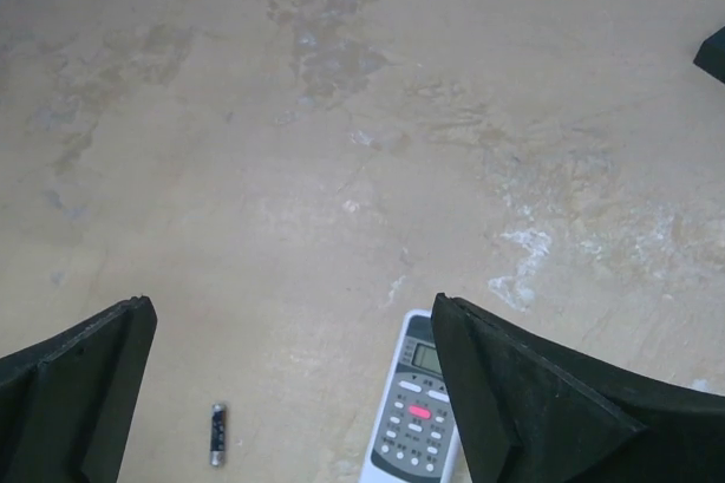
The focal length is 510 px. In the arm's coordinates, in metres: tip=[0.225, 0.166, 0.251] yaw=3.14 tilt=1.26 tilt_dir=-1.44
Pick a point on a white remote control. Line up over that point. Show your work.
White remote control: pixel (412, 450)
Going straight down, the gripper lands at: (420, 376)
Gap right in the image ≈ -0.009 m
Gap up in the image ≈ -0.045 m
Image right, in the arm's axes = (cos(yaw), sin(yaw)) = (cos(3.14), sin(3.14)) = (-1.000, 0.002)
Image up, in the arm's axes = (-sin(yaw), cos(yaw)) = (-0.002, -1.000)
Move = gap right × image right + gap up × image up = -0.009 × (-1.000, 0.002) + (-0.045) × (-0.002, -1.000) = (0.009, 0.045) m
Target = tip + move = (0.225, 0.166) + (0.009, 0.045) = (0.234, 0.211) m
Distance to move = √(0.009² + 0.045²) = 0.046 m
Lined up before moving (within 0.02 m)? 0.046 ≥ 0.02, so no
